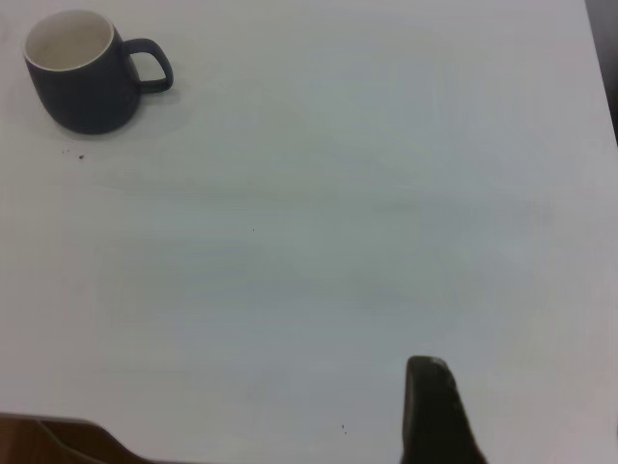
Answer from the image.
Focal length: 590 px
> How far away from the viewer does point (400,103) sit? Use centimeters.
roughly 58 cm
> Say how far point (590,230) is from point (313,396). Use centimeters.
roughly 28 cm
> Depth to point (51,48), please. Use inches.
roughly 21 in
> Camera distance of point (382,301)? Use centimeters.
roughly 49 cm
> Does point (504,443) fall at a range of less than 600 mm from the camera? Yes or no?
yes
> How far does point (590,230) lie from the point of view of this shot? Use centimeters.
roughly 52 cm
